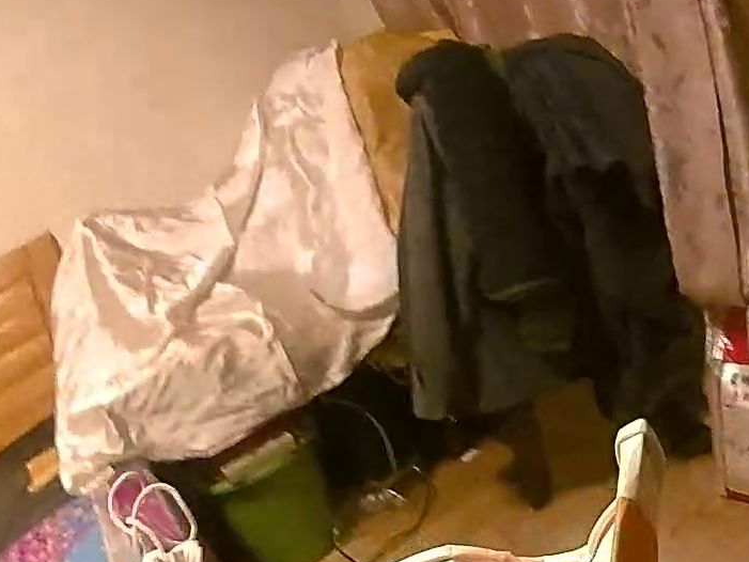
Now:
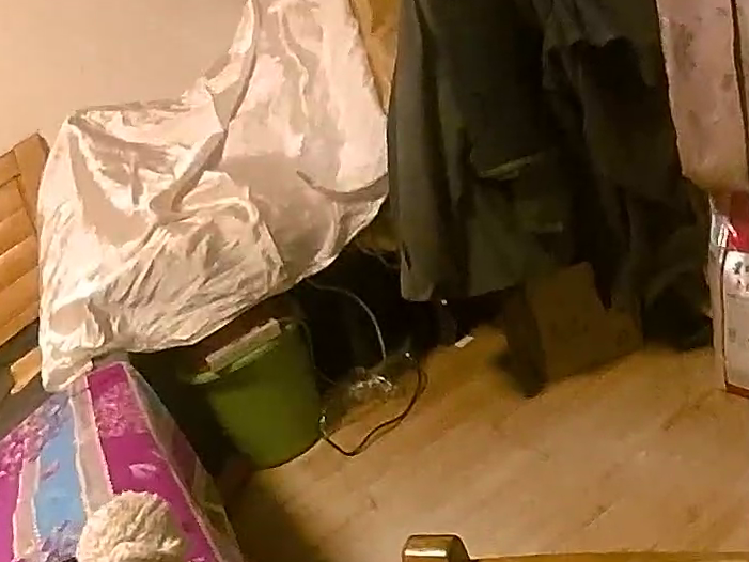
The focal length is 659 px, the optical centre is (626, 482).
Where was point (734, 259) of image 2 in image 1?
[731, 370]
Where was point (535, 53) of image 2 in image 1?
[539, 179]
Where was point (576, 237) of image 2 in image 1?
[578, 354]
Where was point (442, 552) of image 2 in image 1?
out of view
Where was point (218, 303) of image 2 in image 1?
[234, 416]
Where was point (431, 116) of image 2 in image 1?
[440, 240]
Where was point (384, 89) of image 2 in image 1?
[391, 209]
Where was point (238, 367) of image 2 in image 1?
[255, 479]
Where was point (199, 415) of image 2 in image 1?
[216, 525]
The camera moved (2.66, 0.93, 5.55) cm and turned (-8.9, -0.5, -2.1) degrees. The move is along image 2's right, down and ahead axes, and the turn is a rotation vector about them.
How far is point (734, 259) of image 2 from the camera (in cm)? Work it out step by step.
Same point in image 1: (731, 370)
Lens distortion: too large to triangulate
Estimated depth ≈ 119.4 cm
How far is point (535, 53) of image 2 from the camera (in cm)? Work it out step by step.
Same point in image 1: (539, 179)
Lens distortion: too large to triangulate
Estimated depth ≈ 92.0 cm
